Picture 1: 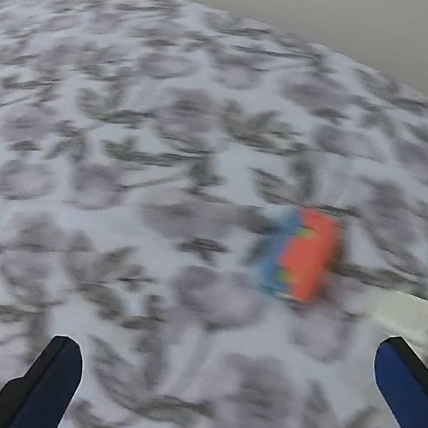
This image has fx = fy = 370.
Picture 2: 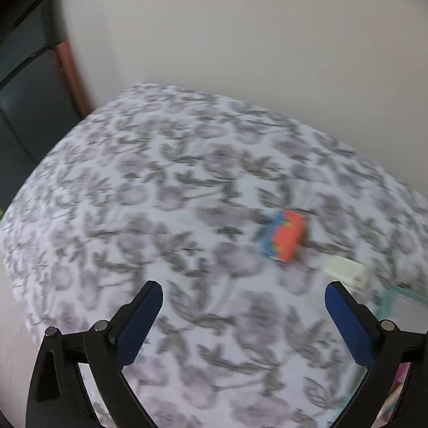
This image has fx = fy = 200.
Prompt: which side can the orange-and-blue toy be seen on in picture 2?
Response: Right.

